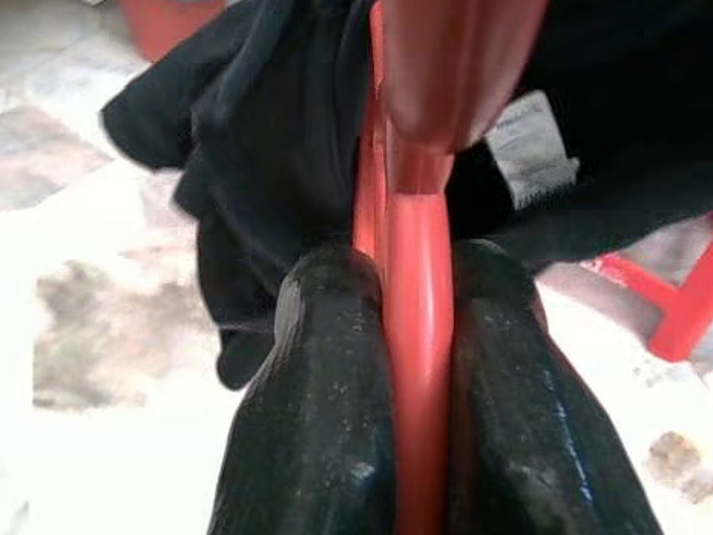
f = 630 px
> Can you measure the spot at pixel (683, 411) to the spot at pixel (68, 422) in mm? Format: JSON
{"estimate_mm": 825}
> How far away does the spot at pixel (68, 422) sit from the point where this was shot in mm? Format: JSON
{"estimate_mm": 780}
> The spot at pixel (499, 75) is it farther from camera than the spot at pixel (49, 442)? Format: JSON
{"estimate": false}
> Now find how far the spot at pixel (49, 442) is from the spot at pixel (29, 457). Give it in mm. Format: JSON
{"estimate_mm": 26}
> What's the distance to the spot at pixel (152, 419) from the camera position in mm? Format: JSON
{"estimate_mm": 792}
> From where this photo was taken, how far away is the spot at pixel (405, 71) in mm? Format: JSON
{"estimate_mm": 61}
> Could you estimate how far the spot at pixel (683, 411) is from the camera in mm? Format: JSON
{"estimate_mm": 877}
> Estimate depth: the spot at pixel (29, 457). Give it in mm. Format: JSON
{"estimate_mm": 755}
